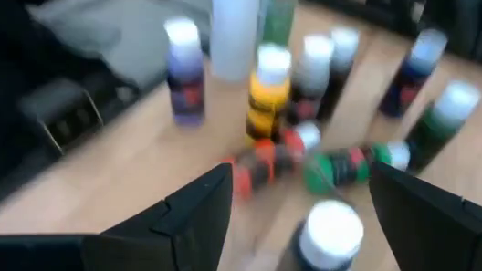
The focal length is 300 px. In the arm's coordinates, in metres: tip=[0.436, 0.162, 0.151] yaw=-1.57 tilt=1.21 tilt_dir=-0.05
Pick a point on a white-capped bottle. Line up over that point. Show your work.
White-capped bottle: at (327, 235)
Spot straight below the gripper: below the image
Error right in the image ≈ 0.022 m
Error up in the image ≈ 0.001 m
Image right, in the arm's axes = (cos(yaw), sin(yaw)) = (cos(-1.57), sin(-1.57)) = (0.001, -1.000)
Image up, in the arm's axes = (-sin(yaw), cos(yaw)) = (1.000, 0.001)
Move = error right × image right + error up × image up = 0.022 × (0.001, -1.000) + 0.001 × (1.000, 0.001) = (0.001, -0.022) m
Goal = tip + move = (0.436, 0.162) + (0.001, -0.022) = (0.437, 0.140) m
Distance to move = √(0.001² + (-0.022)²) = 0.022 m
Lined up before the move (within 0.02 m)? 0.022 ≥ 0.02, so no
